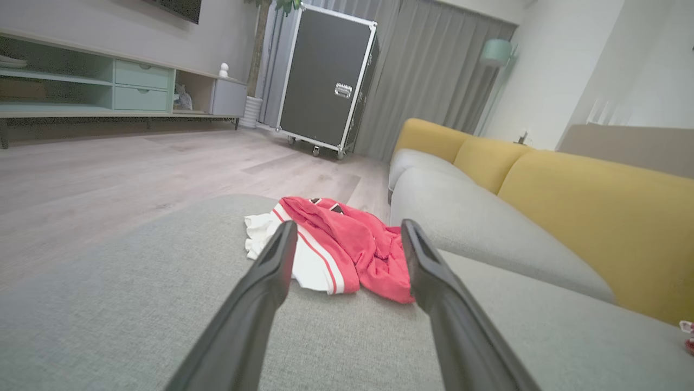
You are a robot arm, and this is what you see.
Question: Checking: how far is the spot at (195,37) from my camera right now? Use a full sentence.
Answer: The estimated depth of the spot at (195,37) from the camera is 226.2 centimeters.

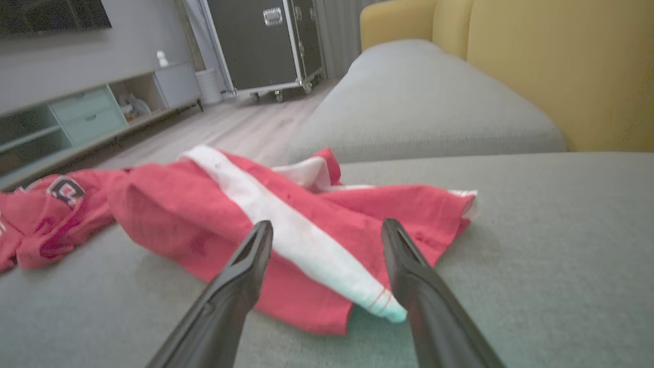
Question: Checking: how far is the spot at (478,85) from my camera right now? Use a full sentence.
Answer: The estimated depth of the spot at (478,85) from the camera is 71.3 centimeters.

